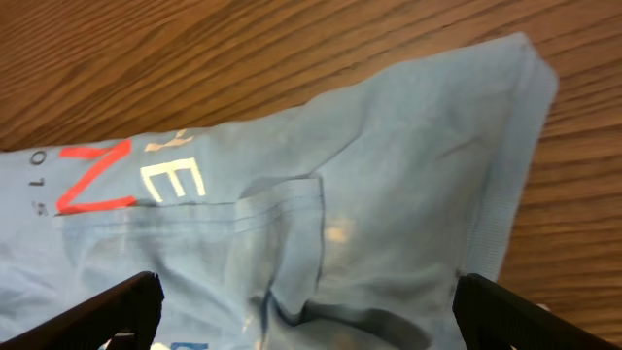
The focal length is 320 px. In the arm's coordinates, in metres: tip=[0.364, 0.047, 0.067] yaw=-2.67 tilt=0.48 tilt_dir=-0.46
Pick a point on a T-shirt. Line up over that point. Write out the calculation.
T-shirt: at (389, 194)
Where the gripper would land: (346, 239)
Offset right in the image ≈ 0.021 m
Offset up in the image ≈ 0.023 m
Image right, in the arm's axes = (cos(yaw), sin(yaw)) = (cos(-2.67), sin(-2.67)) = (-0.891, -0.454)
Image up, in the arm's axes = (-sin(yaw), cos(yaw)) = (0.454, -0.891)
Move = offset right × image right + offset up × image up = 0.021 × (-0.891, -0.454) + 0.023 × (0.454, -0.891) = (-0.008, -0.030) m
New position = tip + move = (0.364, 0.047) + (-0.008, -0.030) = (0.356, 0.017) m
Distance to move = √((-0.008)² + (-0.030)²) = 0.031 m
Lined up before moving (within 0.02 m)? 0.031 ≥ 0.02, so no
